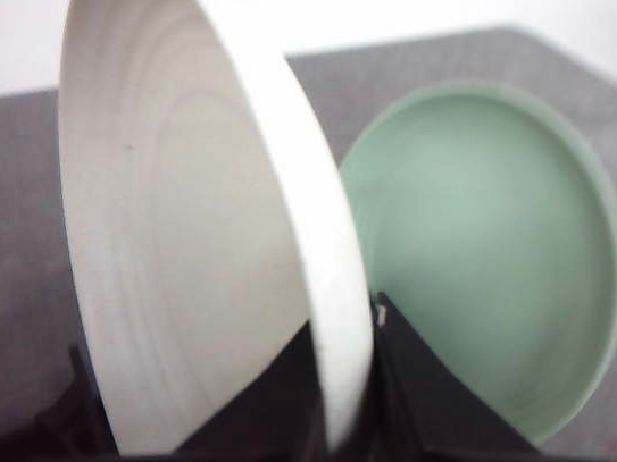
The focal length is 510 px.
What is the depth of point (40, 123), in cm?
49.3
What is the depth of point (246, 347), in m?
0.18
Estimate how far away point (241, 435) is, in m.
0.07
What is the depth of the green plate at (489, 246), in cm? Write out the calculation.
Physical size ≈ 19.5 cm
Edge pixels: (379, 115), (614, 353)
Size in pixels = √((614 - 379)² + (353 - 115)²) = 334 px
Distance = focal length × physical size / size in pixels = 510 × 19.5 / 334 = 29.8 cm
